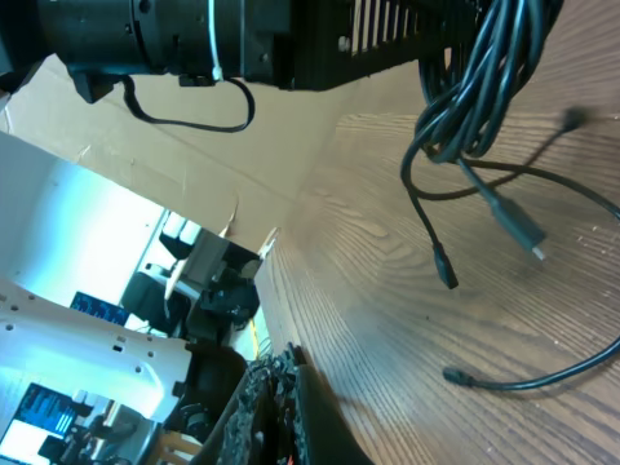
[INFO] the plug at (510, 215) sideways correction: Right: 18.1 cm.
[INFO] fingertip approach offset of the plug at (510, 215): 25.0 cm.
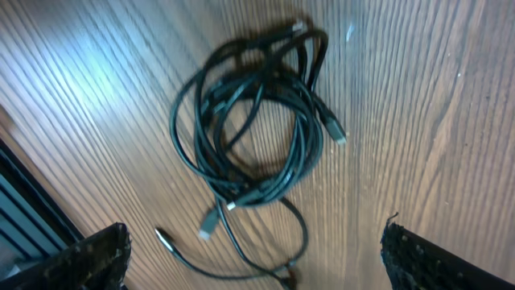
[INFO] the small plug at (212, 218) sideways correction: Left: 4.7 cm.
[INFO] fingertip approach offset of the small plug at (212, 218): 13.6 cm.
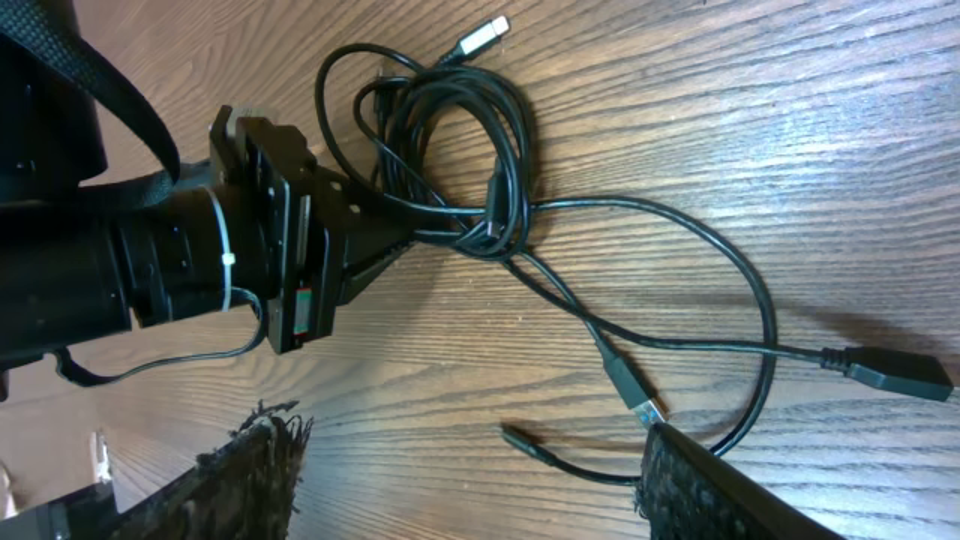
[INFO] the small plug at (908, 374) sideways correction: Right: 14.8 cm.
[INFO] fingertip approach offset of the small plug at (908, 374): 6.5 cm.
